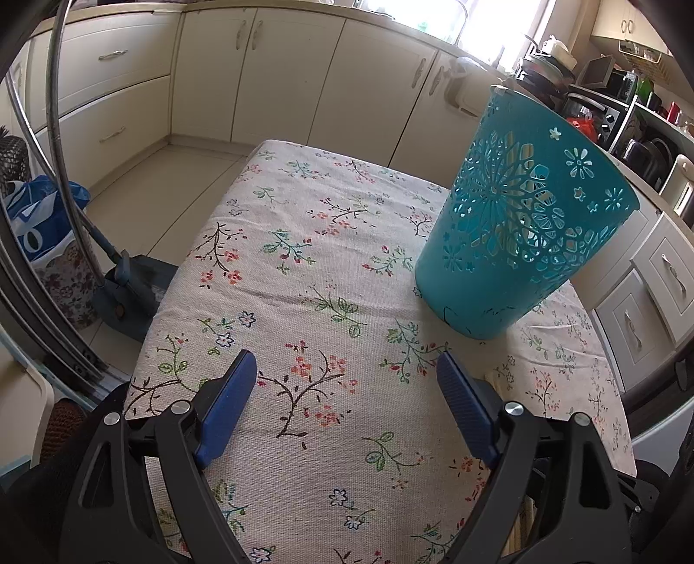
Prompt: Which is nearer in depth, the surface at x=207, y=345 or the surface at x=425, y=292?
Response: The closer one is the surface at x=207, y=345.

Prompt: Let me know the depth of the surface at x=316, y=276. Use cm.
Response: It's about 17.8 cm away.

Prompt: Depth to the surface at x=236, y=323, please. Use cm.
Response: Roughly 13.7 cm from the viewpoint.

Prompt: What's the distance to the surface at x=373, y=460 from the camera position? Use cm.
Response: About 10.9 cm from the camera.

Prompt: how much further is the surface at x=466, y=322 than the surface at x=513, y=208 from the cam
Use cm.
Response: About 5.8 cm further away.

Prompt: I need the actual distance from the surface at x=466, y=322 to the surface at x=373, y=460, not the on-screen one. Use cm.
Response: Approximately 11.6 cm.

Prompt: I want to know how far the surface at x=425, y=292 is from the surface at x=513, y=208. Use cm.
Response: Straight line: 9.6 cm.

